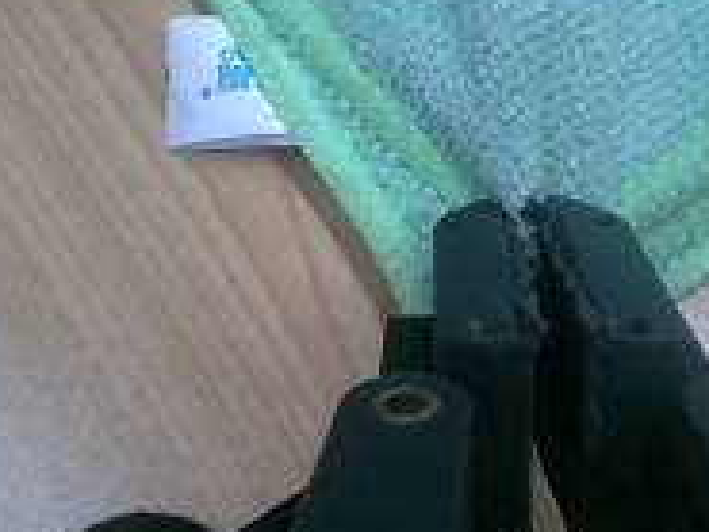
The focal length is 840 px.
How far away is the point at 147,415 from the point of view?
118mm

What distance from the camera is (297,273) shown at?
0.120m

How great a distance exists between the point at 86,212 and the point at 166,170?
0.52 inches

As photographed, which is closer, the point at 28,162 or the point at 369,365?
the point at 369,365

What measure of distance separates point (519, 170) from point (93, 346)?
67 millimetres

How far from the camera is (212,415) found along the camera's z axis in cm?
11.6

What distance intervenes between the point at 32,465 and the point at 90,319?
0.021 m

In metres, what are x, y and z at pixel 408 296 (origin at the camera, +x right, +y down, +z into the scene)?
(0.007, 0.003, 0.098)

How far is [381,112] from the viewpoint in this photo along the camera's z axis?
0.097 meters

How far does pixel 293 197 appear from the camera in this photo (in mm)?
123

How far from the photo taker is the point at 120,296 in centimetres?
12.4

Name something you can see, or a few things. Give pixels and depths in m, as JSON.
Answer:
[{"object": "white care label", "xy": [224, 86], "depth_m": 0.109}]

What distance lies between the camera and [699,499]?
61 millimetres

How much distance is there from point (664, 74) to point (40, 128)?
0.314 ft

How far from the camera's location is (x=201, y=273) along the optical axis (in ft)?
0.403

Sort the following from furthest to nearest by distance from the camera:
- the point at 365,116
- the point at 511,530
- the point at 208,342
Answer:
1. the point at 208,342
2. the point at 365,116
3. the point at 511,530

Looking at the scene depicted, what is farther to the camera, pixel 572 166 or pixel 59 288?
pixel 59 288

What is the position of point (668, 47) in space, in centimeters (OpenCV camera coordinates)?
(3.6, -2.5, 9.1)
